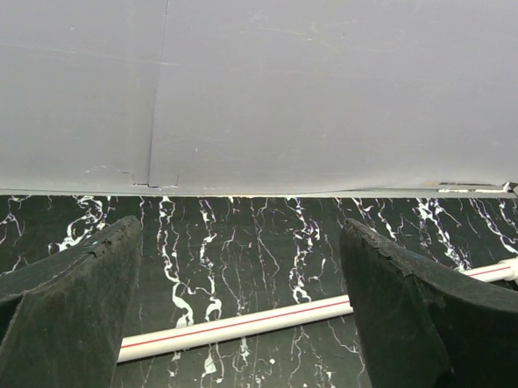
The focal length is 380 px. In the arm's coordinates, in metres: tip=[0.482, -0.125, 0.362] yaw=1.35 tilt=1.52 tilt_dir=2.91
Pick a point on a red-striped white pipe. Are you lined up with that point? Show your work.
Red-striped white pipe: at (179, 339)
Spot straight below the gripper: (169, 380)
Error right in the image ≈ 0.006 m
Error up in the image ≈ 0.042 m
Image right, in the arm's axes = (cos(yaw), sin(yaw)) = (cos(1.35), sin(1.35)) = (0.219, 0.976)
Image up, in the arm's axes = (-sin(yaw), cos(yaw)) = (-0.976, 0.219)
Move = error right × image right + error up × image up = 0.006 × (0.219, 0.976) + 0.042 × (-0.976, 0.219) = (-0.040, 0.015) m
Goal = tip + move = (0.482, -0.125) + (-0.040, 0.015) = (0.442, -0.110) m
Length of the move = √((-0.040)² + 0.015²) = 0.043 m
Lined up (within 0.02 m)? 0.043 ≥ 0.02, so no
